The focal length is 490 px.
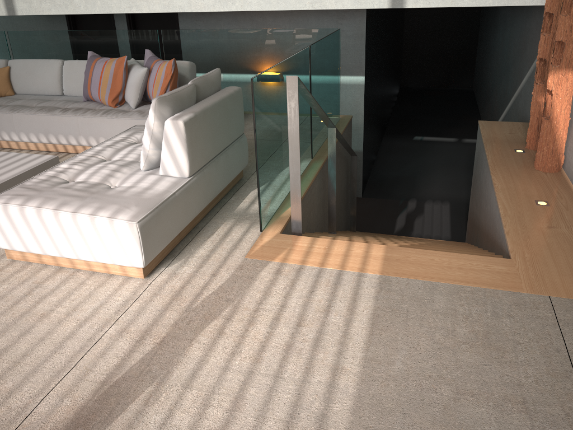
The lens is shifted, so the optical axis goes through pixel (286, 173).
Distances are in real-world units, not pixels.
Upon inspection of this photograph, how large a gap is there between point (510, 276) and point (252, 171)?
2202 millimetres

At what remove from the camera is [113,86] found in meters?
4.72

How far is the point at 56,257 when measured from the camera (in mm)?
2801

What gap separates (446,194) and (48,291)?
580 cm

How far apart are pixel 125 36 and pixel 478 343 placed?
5312 mm

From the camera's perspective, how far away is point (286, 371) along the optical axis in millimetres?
2029

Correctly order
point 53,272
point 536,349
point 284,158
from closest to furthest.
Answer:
point 536,349 < point 53,272 < point 284,158

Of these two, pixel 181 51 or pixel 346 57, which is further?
pixel 346 57

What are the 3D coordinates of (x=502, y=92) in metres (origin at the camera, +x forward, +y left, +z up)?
(7.71, -3.37, 1.27)

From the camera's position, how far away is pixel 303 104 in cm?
393

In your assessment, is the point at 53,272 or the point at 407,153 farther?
the point at 407,153

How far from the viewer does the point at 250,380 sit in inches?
78.4

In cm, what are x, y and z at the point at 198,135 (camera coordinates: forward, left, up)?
(309, 55, 24)

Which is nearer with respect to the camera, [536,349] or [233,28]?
[536,349]

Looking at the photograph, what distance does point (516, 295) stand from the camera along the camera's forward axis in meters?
2.44

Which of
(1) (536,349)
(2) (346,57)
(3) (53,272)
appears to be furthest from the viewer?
(2) (346,57)

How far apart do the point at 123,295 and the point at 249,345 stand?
80cm

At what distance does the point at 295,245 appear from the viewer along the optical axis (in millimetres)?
2978

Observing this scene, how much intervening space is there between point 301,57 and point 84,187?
72.4 inches

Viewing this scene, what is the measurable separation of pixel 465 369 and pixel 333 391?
1.81ft

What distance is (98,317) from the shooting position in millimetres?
2399

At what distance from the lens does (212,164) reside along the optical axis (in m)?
3.33

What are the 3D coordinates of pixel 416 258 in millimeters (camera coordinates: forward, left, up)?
(2796, -732, -480)
